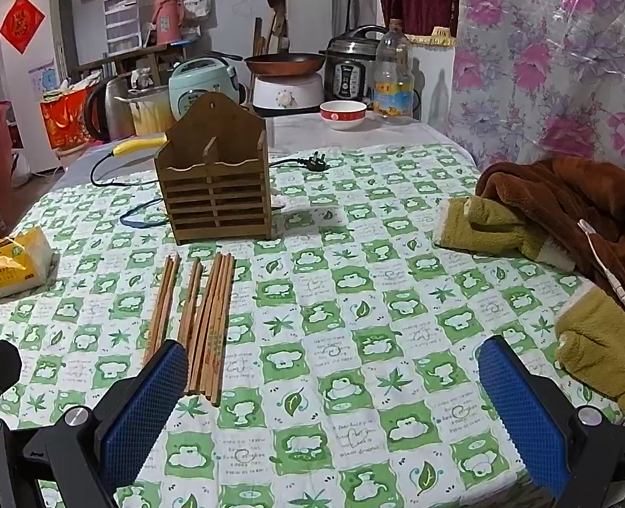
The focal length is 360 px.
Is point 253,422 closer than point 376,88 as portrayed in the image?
Yes

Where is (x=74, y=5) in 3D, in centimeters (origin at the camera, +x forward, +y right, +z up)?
(165.5, -178.9, 177.2)

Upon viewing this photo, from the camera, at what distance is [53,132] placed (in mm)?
1625

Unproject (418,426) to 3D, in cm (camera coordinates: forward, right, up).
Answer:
(26.2, 8.7, -14.6)

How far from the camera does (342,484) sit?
22.7 centimetres

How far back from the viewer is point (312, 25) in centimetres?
201.0

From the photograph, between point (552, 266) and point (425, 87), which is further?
point (425, 87)

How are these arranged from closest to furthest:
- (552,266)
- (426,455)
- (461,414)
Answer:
(426,455), (461,414), (552,266)

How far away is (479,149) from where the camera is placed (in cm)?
76.2

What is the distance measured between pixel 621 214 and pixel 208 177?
0.560m

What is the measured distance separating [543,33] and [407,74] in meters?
0.429

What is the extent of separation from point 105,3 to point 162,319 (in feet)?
7.373

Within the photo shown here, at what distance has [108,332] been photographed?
0.355 metres

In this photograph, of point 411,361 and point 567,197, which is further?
point 567,197

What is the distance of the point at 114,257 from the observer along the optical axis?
46.4 cm

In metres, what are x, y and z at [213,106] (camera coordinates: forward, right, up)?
(0.435, -0.136, 0.197)

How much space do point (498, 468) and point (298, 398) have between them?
0.182 m

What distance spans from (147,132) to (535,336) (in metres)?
1.139

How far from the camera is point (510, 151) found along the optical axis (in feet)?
2.123

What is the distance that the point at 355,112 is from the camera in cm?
81.4

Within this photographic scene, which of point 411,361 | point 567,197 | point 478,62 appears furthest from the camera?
point 478,62

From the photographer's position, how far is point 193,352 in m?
0.332

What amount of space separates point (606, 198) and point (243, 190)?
0.501 metres
